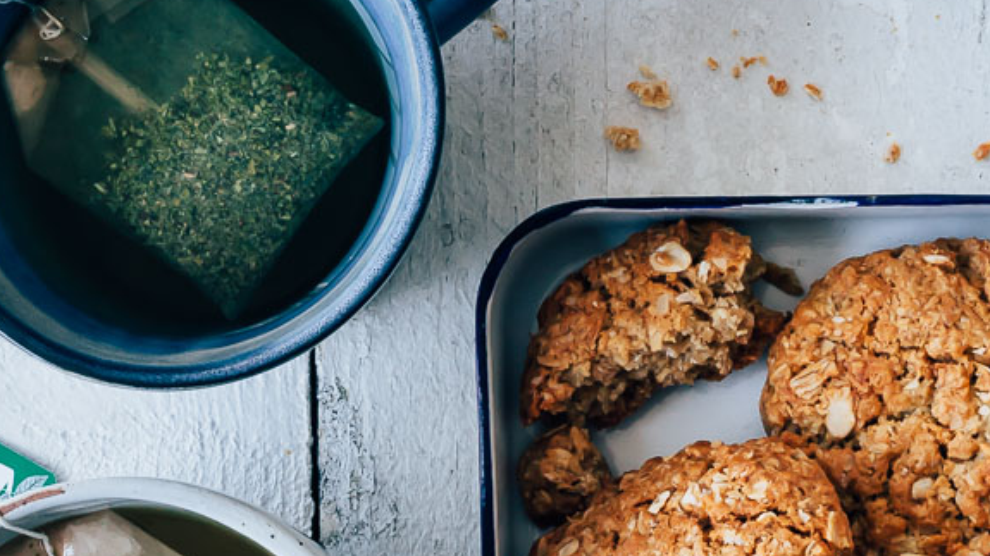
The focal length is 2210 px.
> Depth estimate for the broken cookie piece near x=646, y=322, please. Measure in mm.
432 mm
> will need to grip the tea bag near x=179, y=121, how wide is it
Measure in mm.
46 mm
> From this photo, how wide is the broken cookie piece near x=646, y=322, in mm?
29 mm
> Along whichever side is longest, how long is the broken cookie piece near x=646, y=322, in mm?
53 mm
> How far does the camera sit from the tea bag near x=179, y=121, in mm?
412 mm
